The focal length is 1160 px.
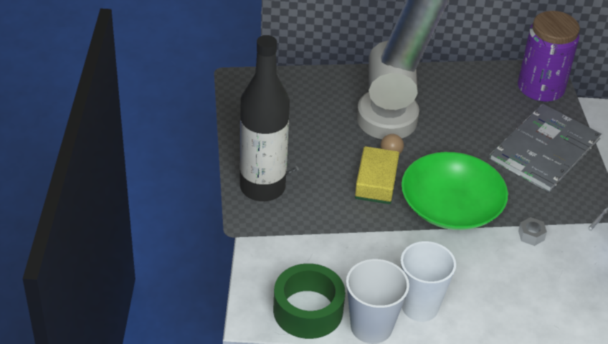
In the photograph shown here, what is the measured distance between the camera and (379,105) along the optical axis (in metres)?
1.959

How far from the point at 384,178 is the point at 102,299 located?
0.604 meters

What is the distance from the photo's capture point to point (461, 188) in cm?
192.4

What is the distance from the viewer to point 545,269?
1.811m

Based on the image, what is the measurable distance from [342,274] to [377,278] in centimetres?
10.3

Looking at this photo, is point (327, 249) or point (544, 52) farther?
point (544, 52)

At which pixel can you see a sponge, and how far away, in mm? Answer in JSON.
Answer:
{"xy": [376, 175], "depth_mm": 1891}

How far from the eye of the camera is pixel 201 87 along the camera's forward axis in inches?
118.94

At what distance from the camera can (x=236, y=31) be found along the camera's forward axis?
319.6 centimetres

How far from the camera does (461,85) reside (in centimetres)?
212.0

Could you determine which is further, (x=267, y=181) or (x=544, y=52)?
(x=544, y=52)

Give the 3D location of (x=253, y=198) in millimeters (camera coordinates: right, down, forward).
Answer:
(-82, 44, 1887)

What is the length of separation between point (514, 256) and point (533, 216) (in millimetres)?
100

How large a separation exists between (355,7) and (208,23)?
2.917 feet

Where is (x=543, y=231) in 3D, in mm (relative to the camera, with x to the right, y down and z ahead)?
(382, 94, 1840)

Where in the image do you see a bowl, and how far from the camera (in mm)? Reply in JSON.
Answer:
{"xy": [454, 190], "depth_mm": 1919}

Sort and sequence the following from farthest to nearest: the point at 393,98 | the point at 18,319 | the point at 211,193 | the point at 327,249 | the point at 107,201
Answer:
the point at 211,193
the point at 18,319
the point at 107,201
the point at 393,98
the point at 327,249

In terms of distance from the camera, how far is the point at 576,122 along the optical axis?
80.39 inches

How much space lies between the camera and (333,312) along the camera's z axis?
167.1 cm
